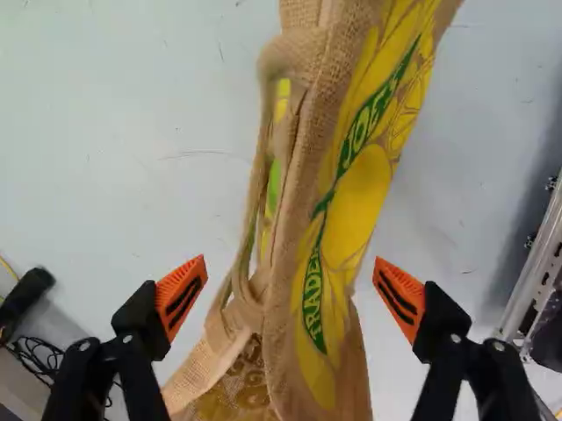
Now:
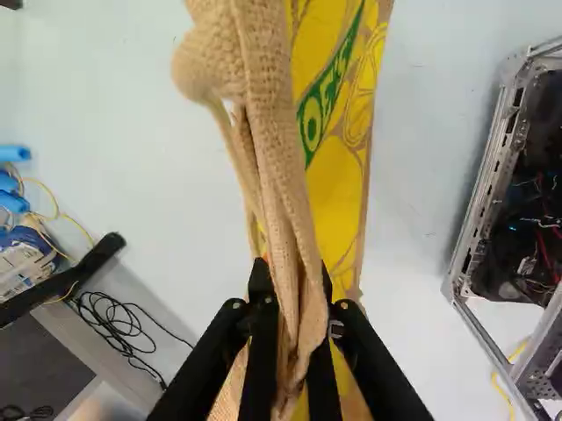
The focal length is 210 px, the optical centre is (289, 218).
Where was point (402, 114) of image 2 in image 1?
[436, 101]
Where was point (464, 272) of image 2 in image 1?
[523, 333]
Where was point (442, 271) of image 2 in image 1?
[485, 319]
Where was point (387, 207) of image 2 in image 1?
[410, 237]
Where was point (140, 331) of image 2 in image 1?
hidden
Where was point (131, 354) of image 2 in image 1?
hidden
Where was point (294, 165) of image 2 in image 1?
moved
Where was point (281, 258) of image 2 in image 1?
moved
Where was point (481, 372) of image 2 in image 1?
out of view
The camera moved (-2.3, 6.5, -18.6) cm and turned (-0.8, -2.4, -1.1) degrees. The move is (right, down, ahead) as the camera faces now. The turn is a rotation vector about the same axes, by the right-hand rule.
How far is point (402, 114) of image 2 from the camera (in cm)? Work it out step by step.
In image 1: (436, 101)
Lens distortion: small
With the camera's turn undone = (436, 101) rotated by (0.8, 2.4, 1.1) degrees = (453, 96)
Shift in x = 453 - 402 = 51 px
Pixels from centre = 453 - 289 = 164 px
Depth = (focal length × move right - pixels from centre × move ahead) / shift = (210 × (-2.3) - 164 × (-18.6)) / 51 = (-483 - (-3050.4)) / 51 = 2567.4 / 51 = 50.3 cm
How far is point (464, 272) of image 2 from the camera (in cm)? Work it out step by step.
In image 1: (523, 333)
Lens distortion: too large to triangulate
Depth ≈ 51.3 cm
